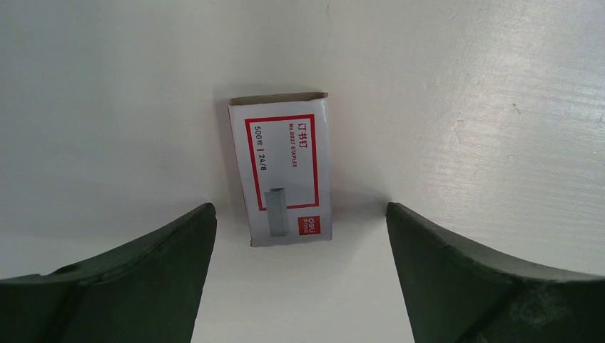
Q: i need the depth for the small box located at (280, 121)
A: Around 5 in
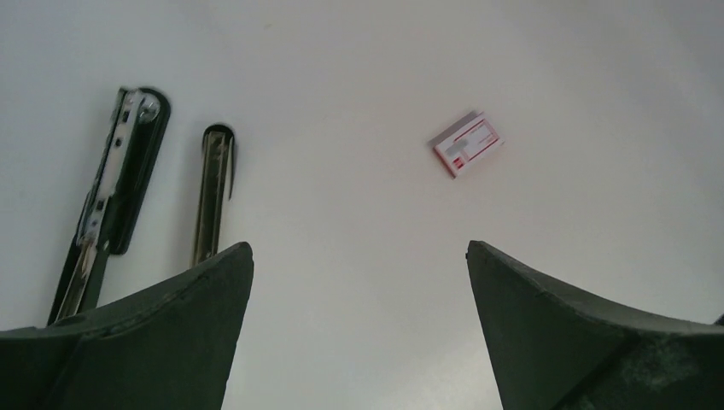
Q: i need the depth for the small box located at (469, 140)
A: Around 15 in
